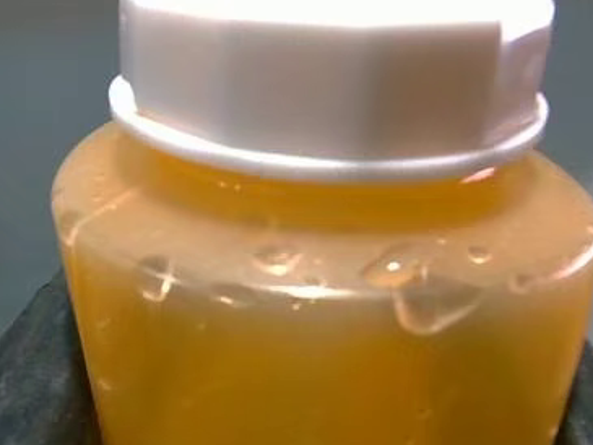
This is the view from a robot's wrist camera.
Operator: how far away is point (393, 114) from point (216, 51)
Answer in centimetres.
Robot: 1.6 cm
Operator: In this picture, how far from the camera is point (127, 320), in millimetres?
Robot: 55 mm
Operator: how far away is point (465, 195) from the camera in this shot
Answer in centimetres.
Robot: 6.1 cm
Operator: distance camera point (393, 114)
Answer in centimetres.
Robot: 5.5 cm
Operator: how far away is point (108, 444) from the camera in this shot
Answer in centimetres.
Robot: 6.3 cm
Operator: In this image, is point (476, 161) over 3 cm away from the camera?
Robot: yes
